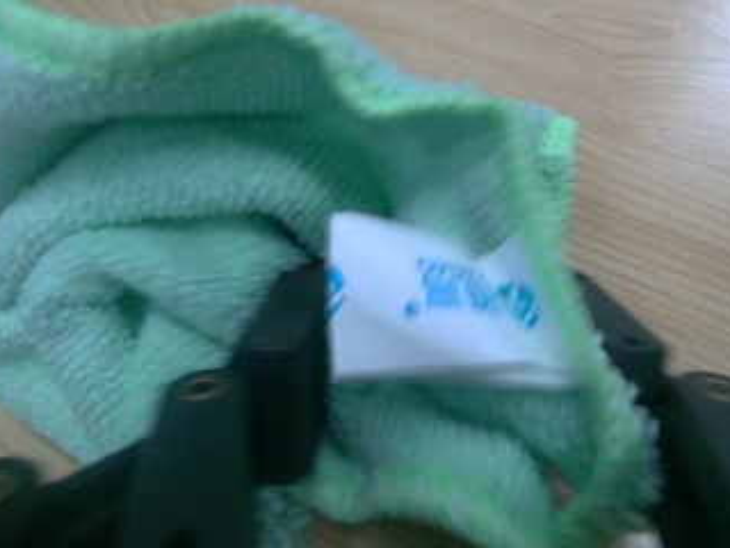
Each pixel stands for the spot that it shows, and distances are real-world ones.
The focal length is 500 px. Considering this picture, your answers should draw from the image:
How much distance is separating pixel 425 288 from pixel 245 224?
1.48 inches

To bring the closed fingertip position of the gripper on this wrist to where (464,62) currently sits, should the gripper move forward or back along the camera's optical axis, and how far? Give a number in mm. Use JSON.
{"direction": "forward", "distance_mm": 43}

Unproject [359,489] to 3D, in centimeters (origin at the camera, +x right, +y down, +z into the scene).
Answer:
(-0.1, 3.6, 8.2)

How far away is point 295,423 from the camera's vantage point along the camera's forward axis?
2.86 inches

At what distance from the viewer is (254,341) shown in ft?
0.240

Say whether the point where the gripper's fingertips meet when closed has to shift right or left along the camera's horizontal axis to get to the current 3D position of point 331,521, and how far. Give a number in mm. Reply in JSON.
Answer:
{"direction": "left", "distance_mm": 19}

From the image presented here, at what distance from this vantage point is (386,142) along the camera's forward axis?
91mm

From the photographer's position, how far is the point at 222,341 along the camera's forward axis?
0.090 m

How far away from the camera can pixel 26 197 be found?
0.097 m

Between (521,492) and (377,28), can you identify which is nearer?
(521,492)

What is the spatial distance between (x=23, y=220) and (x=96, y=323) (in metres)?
0.024

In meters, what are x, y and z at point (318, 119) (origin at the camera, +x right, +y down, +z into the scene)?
(-0.008, -0.028, 0.092)

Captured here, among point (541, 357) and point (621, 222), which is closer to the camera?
point (541, 357)

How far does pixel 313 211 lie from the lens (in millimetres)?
95

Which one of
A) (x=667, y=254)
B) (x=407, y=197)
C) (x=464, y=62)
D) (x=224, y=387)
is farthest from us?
(x=464, y=62)

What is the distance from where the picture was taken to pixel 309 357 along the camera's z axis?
0.077 meters

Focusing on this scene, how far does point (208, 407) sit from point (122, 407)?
33mm

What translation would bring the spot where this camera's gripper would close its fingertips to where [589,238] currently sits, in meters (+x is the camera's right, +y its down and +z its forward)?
(0.041, -0.017, 0.007)

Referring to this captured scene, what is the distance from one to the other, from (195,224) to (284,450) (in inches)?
1.79

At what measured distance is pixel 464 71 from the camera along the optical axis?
0.502 feet

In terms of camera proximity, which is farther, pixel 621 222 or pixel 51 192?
pixel 621 222

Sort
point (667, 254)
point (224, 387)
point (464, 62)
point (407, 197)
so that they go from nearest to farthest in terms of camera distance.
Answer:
1. point (224, 387)
2. point (407, 197)
3. point (667, 254)
4. point (464, 62)

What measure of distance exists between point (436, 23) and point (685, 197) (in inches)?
3.83

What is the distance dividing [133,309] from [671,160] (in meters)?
0.134

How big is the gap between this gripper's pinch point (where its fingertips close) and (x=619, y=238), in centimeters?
5.2

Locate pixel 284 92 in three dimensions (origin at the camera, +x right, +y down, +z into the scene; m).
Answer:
(-0.014, -0.032, 0.089)

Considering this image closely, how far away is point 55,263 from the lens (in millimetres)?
91
